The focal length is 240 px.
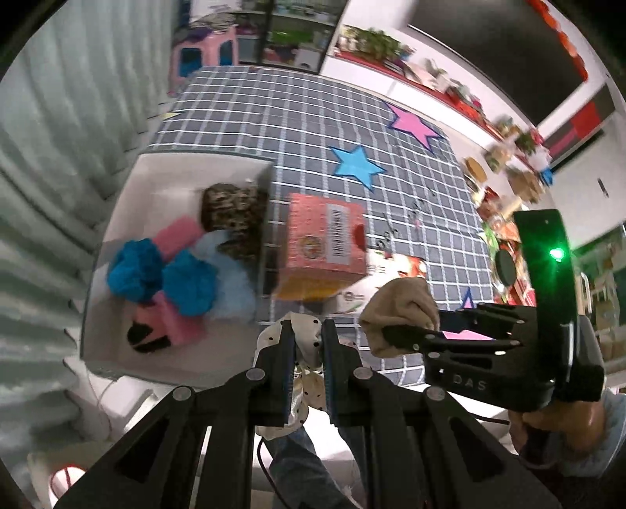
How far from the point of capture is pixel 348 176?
448mm

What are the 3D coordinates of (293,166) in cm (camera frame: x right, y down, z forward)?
(-2.6, -18.6, 42.0)

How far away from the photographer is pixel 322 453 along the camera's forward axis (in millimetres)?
724

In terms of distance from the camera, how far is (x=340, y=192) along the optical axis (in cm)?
43.0

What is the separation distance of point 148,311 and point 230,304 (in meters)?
0.103

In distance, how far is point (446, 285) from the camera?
43.1 centimetres

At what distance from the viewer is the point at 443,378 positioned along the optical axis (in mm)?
110

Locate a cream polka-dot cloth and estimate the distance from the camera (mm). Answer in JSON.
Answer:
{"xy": [309, 341], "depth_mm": 117}

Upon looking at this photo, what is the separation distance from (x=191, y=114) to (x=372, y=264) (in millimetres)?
482

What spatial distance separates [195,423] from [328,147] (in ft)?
1.677

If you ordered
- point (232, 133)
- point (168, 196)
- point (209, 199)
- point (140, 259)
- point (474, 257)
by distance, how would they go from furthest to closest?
point (474, 257)
point (232, 133)
point (168, 196)
point (209, 199)
point (140, 259)

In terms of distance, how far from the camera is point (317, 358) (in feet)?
0.383

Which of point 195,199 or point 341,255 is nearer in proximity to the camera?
point 341,255

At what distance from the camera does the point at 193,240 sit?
0.315 m

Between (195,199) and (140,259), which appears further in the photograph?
(195,199)

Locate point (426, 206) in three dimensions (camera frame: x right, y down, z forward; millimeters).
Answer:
(268, -136, 483)

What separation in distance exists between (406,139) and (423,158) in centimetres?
7.3

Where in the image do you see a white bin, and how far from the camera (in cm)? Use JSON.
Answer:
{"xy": [172, 176], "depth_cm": 31.3}

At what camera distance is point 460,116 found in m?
1.491

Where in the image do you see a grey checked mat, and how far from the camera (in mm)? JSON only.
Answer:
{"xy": [297, 118], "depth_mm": 472}
